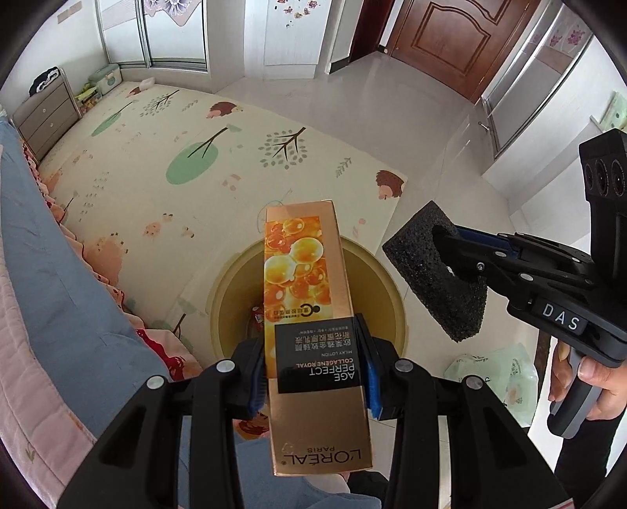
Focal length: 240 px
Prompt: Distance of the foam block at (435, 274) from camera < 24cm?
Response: yes

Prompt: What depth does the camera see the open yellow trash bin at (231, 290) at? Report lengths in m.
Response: It's 0.339m away.

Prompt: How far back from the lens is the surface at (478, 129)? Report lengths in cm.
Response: Roughly 121.3cm.

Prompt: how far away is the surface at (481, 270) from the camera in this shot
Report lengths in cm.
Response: It's 10.0cm away.

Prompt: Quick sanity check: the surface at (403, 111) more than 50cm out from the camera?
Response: yes

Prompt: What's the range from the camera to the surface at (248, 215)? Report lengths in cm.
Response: Depth: 65.9cm.

